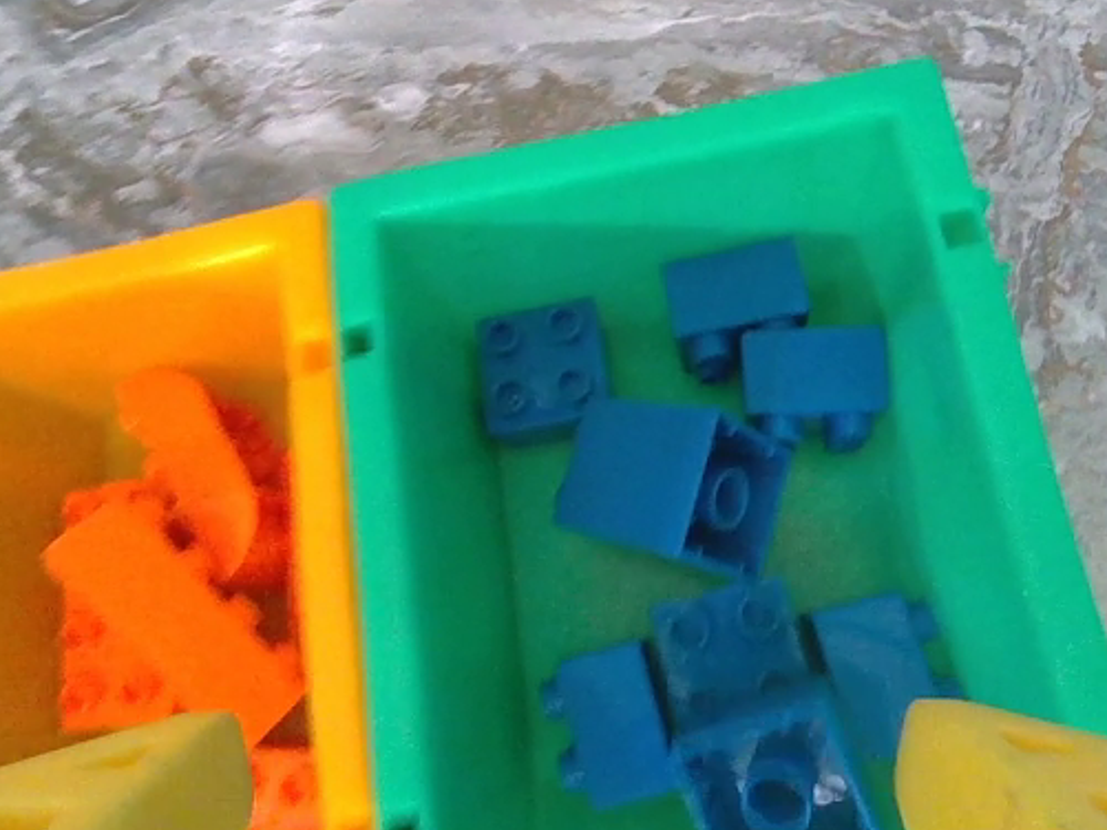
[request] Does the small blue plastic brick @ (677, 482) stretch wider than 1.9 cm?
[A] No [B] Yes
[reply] [B]
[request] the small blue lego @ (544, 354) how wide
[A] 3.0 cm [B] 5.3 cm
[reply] [A]
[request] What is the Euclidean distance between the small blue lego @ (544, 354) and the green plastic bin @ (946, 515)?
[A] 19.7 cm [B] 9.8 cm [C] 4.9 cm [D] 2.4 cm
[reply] [B]
